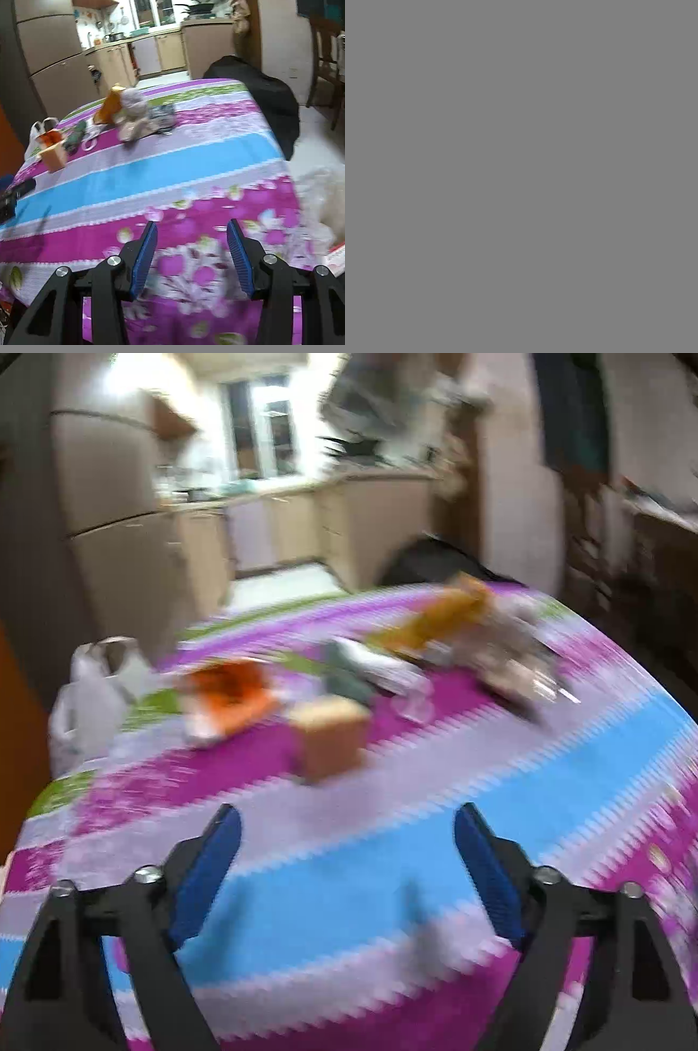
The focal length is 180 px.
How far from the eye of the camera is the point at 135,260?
78mm

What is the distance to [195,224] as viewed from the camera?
162 mm

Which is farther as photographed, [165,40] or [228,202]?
[165,40]

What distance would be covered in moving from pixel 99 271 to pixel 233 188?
0.15 meters

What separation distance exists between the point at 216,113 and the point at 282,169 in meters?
0.16

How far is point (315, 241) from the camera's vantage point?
0.391 ft

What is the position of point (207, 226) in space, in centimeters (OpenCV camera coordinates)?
(3.1, 4.9, 15.8)

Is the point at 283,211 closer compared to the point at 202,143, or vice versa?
the point at 283,211

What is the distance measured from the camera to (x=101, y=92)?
1.50 metres

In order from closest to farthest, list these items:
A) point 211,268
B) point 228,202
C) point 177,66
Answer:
1. point 211,268
2. point 228,202
3. point 177,66

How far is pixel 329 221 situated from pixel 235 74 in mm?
1243

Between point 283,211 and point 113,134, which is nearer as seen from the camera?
point 283,211

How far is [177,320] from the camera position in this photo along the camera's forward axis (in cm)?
10.4

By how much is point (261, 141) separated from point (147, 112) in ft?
0.60

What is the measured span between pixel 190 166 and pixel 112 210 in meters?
0.11

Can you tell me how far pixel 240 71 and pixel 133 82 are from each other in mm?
1860

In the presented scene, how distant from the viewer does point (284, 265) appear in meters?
0.06

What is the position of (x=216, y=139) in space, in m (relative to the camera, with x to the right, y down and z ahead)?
(0.061, -0.047, 0.248)

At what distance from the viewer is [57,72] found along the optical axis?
787 mm

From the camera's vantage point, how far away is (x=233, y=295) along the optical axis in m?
0.11

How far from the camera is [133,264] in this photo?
0.07 meters

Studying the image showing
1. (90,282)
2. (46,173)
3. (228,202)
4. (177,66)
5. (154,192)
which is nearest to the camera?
(90,282)

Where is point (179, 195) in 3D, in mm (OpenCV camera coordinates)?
(7, 24, 192)
